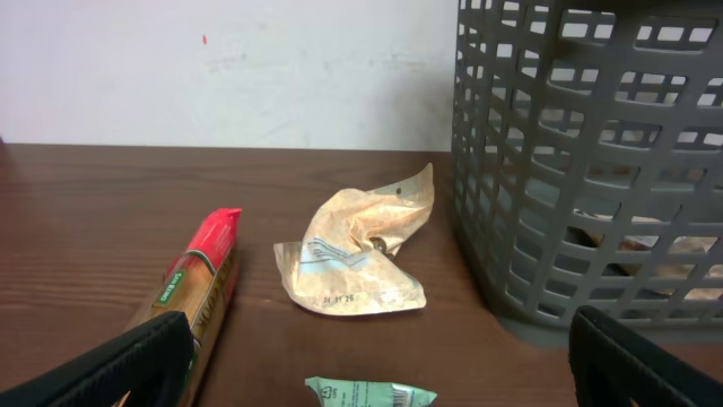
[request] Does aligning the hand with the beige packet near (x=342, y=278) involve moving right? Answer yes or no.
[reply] no
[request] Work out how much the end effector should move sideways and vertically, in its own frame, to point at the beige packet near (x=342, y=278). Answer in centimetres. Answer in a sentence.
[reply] To center the beige packet near (x=342, y=278) on the tool axis, the gripper moves 1.6 cm to the left and 11.5 cm down.
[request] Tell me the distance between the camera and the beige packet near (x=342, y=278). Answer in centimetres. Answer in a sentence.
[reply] By my estimate, the beige packet near (x=342, y=278) is 30.1 cm from the camera.
